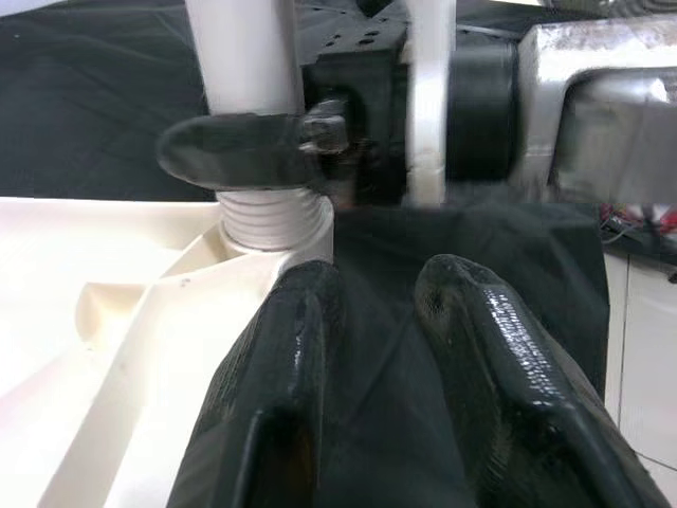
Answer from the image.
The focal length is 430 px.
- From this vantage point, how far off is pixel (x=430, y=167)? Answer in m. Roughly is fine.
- 0.13 meters
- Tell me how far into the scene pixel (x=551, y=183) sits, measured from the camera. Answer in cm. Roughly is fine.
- 14 centimeters
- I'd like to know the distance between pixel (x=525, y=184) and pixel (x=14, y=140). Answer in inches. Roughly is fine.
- 13 inches
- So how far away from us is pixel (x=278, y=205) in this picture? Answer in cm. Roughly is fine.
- 15 centimeters
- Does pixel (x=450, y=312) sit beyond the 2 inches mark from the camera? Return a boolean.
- true
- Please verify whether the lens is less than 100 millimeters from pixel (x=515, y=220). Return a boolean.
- false
